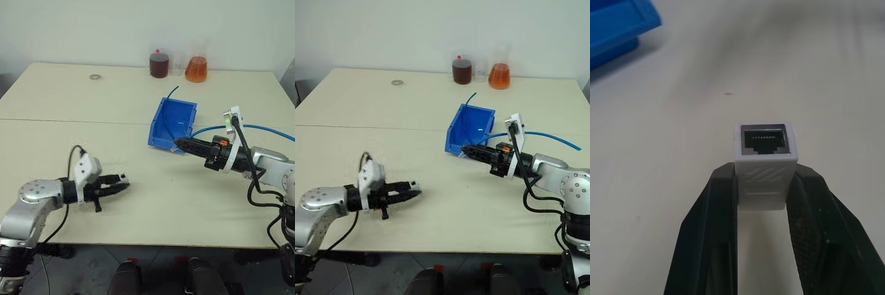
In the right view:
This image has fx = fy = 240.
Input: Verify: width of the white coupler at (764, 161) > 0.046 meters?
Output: No
